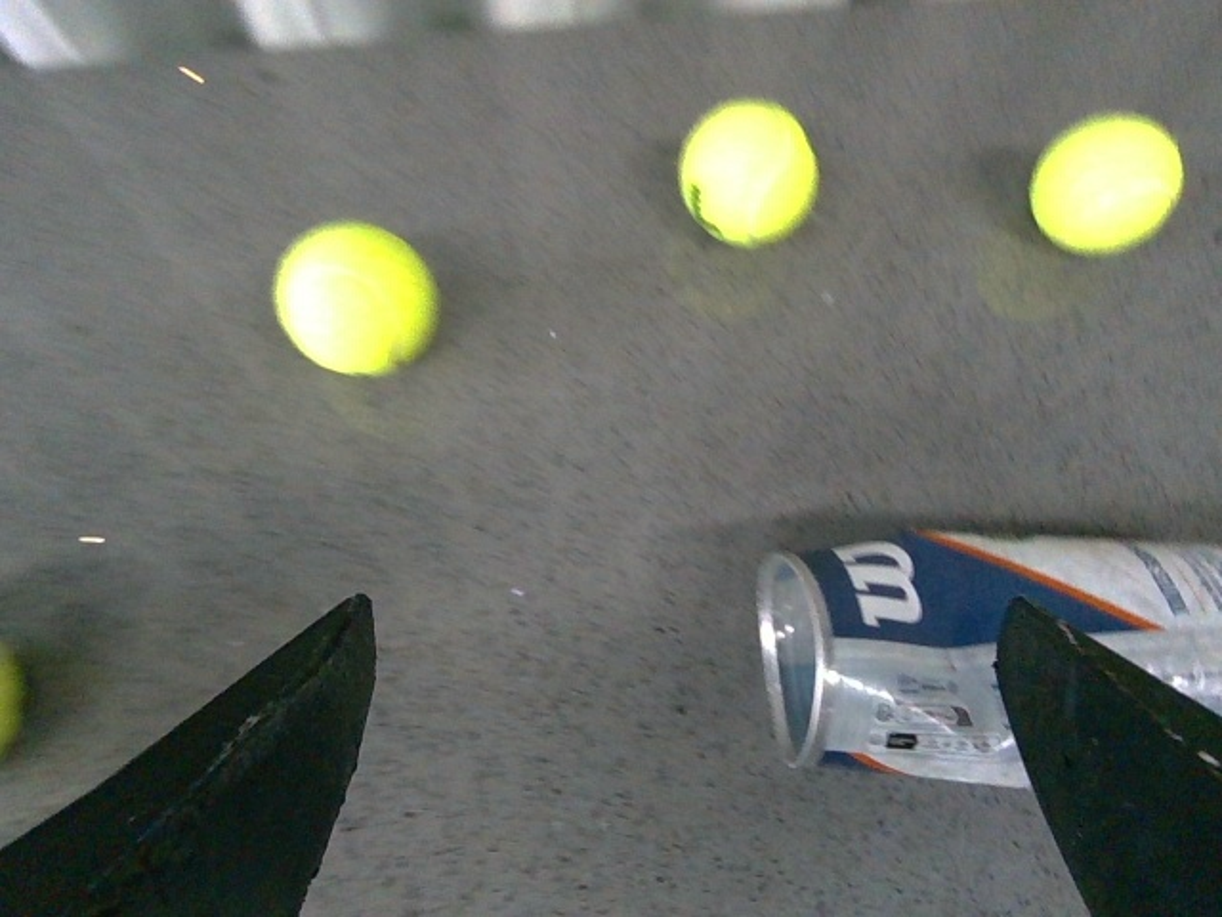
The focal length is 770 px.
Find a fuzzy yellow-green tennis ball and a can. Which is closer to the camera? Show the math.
Fuzzy yellow-green tennis ball: pixel (749, 167), depth ≈ 36.2 cm
Can: pixel (881, 631), depth ≈ 24.4 cm
Depths: 24.4 < 36.2
Closer: can
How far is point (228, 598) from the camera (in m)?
0.317
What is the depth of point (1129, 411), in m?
0.376
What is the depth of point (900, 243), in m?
0.416
